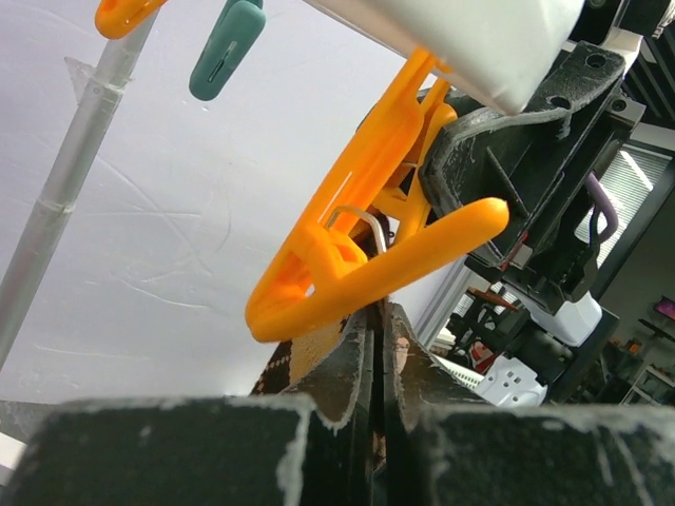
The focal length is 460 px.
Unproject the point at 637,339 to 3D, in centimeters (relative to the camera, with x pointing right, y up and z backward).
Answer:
(283.5, -82.4, -400.7)

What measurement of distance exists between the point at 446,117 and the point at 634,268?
192.56 inches

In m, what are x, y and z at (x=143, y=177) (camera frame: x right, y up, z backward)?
(-0.207, 0.081, -0.516)

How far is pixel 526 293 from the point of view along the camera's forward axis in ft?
1.08

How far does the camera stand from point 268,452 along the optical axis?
3.2 cm

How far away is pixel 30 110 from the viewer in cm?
44.8

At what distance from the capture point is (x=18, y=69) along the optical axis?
1.419 ft

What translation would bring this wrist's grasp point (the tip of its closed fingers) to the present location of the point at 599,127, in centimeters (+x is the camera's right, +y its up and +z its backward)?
(10.2, 7.5, -4.1)

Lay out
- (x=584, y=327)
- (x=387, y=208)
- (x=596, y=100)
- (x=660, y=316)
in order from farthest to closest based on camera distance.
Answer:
(x=660, y=316) → (x=584, y=327) → (x=596, y=100) → (x=387, y=208)

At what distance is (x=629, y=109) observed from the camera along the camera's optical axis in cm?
19.1

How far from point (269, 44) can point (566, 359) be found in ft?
1.59

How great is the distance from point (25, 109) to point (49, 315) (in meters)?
0.22

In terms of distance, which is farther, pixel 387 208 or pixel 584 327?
pixel 584 327

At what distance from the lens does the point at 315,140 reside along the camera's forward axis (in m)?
0.58

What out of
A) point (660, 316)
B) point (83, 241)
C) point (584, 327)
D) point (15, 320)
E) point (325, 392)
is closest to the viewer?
point (325, 392)

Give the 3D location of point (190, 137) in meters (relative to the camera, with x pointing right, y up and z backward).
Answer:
(-0.159, 0.126, -0.516)

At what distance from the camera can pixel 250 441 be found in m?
0.03

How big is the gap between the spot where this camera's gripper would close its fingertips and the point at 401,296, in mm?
636

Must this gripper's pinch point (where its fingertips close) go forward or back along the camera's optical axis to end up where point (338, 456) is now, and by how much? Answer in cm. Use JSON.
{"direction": "back", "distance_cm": 10.1}

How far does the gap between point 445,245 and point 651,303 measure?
490.7 centimetres

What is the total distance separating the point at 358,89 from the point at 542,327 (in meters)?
0.37

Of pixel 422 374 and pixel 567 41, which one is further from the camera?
pixel 567 41

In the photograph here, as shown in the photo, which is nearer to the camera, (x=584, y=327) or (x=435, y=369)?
(x=435, y=369)

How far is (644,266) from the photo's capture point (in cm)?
406.4

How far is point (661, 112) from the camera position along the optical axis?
348.4cm

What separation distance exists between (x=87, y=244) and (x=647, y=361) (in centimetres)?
475.0

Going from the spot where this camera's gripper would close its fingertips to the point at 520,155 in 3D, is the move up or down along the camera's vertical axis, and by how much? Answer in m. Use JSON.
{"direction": "up", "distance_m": 0.059}
